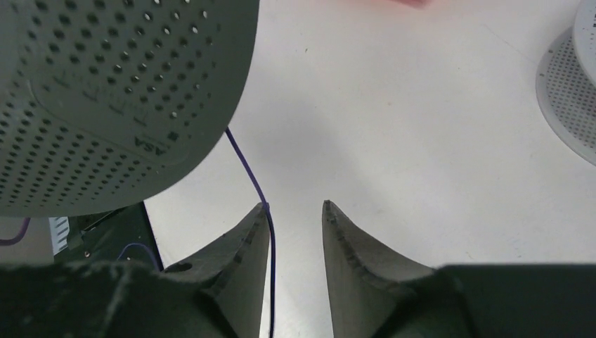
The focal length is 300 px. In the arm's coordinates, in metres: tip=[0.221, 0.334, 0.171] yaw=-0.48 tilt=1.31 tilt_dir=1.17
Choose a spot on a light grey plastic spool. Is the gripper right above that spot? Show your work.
Light grey plastic spool: at (125, 70)
Spot straight below the gripper: (342, 254)
Offset right in the picture ≈ -0.020 m
Offset up in the picture ≈ 0.012 m
Picture right, in the arm's axes = (cos(yaw), sin(yaw)) = (cos(-0.48), sin(-0.48)) = (0.887, -0.462)
Picture up, in the arm's axes = (-sin(yaw), cos(yaw)) = (0.462, 0.887)
Move = offset right × picture right + offset up × picture up = -0.020 × (0.887, -0.462) + 0.012 × (0.462, 0.887) = (-0.012, 0.020) m
Goal = tip + move = (0.221, 0.334) + (-0.012, 0.020) = (0.209, 0.354) m
Distance to move = √((-0.012)² + 0.020²) = 0.023 m
Lined up (within 0.02 m)? 0.023 ≥ 0.02, so no
